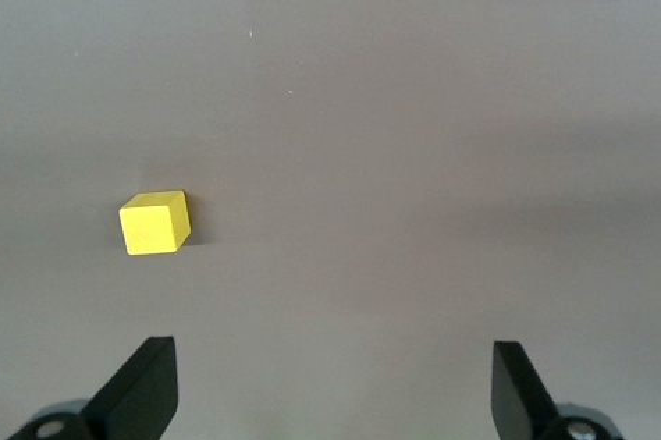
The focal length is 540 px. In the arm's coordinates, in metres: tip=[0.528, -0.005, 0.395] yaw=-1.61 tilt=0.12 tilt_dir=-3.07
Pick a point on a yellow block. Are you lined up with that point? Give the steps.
Yellow block: pixel (153, 217)
Where the gripper would land: (354, 126)
Gap right in the picture: about -0.192 m
Gap up in the picture: about -0.076 m
Picture right, in the arm's axes = (cos(yaw), sin(yaw)) = (cos(-1.61), sin(-1.61)) = (-0.039, -0.999)
Picture up, in the arm's axes = (-sin(yaw), cos(yaw)) = (0.999, -0.039)
Move = gap right * picture right + gap up * picture up = -0.192 * (-0.039, -0.999) + (-0.076) * (0.999, -0.039) = (-0.068, 0.195) m
New position = tip + move = (0.528, -0.005) + (-0.068, 0.195) = (0.460, 0.190) m
Distance to move = sqrt((-0.068)^2 + 0.195^2) = 0.207 m
Lined up (within 0.02 m)? 0.207 >= 0.02, so no
